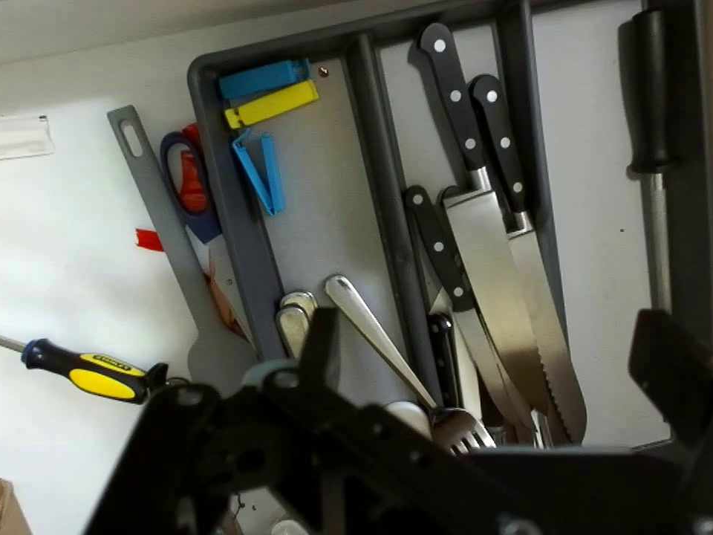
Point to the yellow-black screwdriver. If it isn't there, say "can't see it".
(x=102, y=375)

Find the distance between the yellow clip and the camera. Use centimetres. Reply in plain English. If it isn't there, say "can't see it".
Close to 38 centimetres.

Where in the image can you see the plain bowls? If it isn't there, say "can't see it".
can't see it

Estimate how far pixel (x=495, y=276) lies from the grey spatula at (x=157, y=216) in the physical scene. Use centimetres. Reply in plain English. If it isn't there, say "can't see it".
The distance is about 25 centimetres.

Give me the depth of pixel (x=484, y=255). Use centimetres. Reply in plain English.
I'd say 40 centimetres.

